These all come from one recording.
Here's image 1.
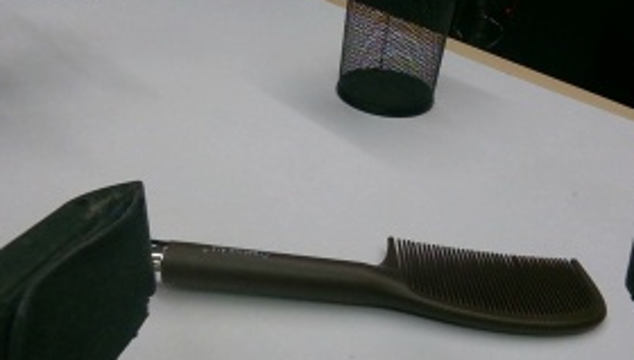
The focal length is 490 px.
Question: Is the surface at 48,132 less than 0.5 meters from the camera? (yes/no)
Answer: Yes.

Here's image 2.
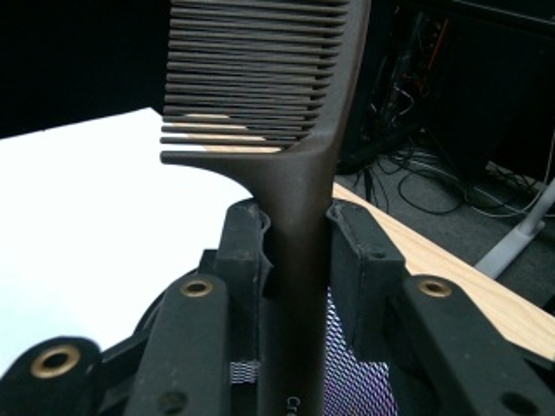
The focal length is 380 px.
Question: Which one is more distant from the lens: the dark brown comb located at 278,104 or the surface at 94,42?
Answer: The surface at 94,42.

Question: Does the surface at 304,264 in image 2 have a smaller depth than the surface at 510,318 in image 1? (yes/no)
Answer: Yes.

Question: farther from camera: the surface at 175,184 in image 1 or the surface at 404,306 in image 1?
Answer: The surface at 175,184 in image 1.

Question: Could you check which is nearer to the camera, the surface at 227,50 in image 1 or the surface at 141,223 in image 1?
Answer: The surface at 141,223 in image 1.

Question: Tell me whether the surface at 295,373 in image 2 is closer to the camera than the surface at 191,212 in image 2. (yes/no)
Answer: Yes.

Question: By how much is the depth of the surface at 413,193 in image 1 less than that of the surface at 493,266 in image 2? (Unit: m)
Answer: 0.942 meters.

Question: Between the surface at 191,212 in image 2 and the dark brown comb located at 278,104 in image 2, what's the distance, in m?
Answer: Approx. 0.227 meters.

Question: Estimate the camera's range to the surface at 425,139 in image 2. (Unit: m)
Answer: Approx. 1.874 meters.

